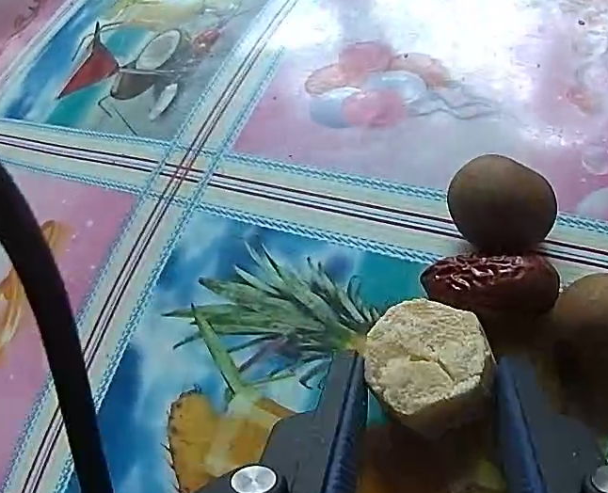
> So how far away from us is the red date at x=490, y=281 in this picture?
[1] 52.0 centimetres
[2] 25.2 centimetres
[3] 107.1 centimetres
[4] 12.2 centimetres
[4] 12.2 centimetres
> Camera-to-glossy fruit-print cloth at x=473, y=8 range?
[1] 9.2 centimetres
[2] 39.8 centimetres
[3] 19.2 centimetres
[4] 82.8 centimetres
[3] 19.2 centimetres
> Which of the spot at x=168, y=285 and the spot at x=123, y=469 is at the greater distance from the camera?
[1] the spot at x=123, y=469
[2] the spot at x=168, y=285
[2] the spot at x=168, y=285
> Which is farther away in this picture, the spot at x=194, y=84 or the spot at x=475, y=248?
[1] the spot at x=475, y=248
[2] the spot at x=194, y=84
[2] the spot at x=194, y=84
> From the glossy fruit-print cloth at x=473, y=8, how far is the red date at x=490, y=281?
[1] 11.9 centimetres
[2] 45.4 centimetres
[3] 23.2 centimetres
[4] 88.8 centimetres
[1] 11.9 centimetres
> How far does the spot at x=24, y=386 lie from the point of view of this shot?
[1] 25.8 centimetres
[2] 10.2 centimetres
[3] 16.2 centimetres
[3] 16.2 centimetres
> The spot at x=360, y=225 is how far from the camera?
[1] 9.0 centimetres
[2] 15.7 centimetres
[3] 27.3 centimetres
[2] 15.7 centimetres
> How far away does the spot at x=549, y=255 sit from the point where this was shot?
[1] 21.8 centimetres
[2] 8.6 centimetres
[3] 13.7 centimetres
[3] 13.7 centimetres
